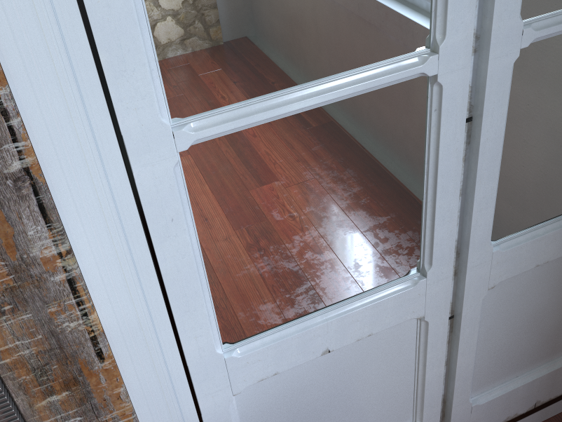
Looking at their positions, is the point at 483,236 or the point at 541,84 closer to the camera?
the point at 541,84

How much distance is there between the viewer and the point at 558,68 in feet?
3.36

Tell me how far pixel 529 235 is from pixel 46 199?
0.92m

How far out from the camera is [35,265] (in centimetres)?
81

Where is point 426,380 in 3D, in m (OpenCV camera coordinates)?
(0.31, 0.36, 1.37)

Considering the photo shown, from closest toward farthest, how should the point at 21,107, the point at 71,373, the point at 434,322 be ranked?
the point at 21,107
the point at 71,373
the point at 434,322

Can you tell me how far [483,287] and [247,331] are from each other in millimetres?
500

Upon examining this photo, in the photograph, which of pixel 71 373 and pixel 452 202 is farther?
pixel 452 202

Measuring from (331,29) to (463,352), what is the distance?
84 centimetres

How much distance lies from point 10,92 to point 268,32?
32 cm

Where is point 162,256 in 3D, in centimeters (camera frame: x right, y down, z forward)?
(-17, 6, 89)

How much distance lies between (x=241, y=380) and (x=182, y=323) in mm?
200

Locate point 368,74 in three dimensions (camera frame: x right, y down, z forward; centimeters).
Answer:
(12, -19, 87)

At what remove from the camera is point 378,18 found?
83 cm

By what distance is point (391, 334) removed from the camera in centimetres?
125

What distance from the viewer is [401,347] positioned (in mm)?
1293

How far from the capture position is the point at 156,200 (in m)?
0.84

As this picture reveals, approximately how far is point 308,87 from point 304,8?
0.37ft

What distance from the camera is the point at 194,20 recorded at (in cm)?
73

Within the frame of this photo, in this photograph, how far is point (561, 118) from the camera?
1.09 m

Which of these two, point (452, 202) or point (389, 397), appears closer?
point (452, 202)

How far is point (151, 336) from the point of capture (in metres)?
0.97

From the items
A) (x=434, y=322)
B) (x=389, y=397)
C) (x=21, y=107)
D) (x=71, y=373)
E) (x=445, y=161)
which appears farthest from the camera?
(x=389, y=397)
